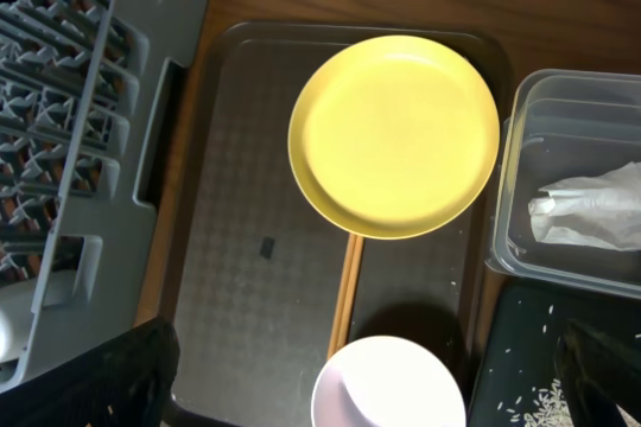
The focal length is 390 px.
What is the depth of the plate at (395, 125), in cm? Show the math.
True size ≈ 18.8 cm
Edge pixels: (289, 136), (499, 136)
Size in the image = 499 − 289 = 210 px
Depth = focal length × true size / size in the image = 390 × 18.8 / 210 = 34.9 cm
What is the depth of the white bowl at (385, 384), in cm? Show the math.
True size ≈ 10.9 cm
Edge pixels: (316, 381), (454, 381)
Size in the image = 454 − 316 = 138 px
Depth = focal length × true size / size in the image = 390 × 10.9 / 138 = 30.8 cm
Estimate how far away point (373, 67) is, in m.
0.368
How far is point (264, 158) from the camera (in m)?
0.383
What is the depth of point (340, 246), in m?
0.360
